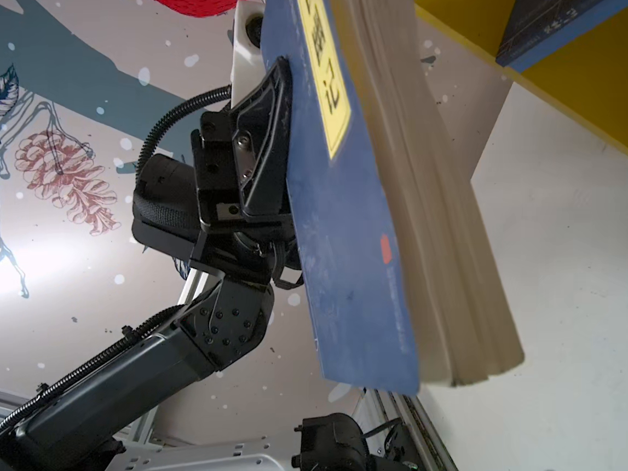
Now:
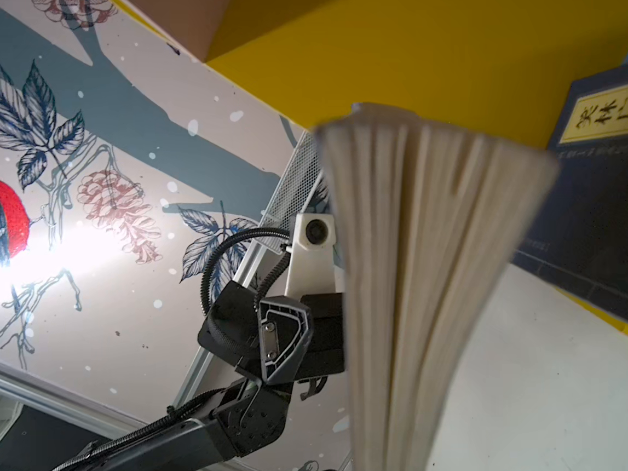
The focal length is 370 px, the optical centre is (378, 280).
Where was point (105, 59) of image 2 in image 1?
[39, 6]
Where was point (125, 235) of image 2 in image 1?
[75, 203]
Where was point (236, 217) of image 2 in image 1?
hidden
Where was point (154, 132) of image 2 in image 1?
[100, 85]
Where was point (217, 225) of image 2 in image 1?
hidden
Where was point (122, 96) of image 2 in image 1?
[61, 46]
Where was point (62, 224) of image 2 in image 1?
out of view
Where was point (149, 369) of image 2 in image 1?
hidden
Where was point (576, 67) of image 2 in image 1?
out of view
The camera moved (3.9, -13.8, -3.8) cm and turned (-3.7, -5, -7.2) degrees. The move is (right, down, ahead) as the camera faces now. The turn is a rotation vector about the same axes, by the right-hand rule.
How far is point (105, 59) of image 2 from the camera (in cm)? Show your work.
Match in image 1: (39, 6)
Lens distortion: small, but non-square pixels can throw off triangulation
Depth ≈ 59.3 cm
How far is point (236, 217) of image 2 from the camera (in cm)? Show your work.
Match in image 1: hidden, so can't triangulate
Depth ≈ 67.3 cm
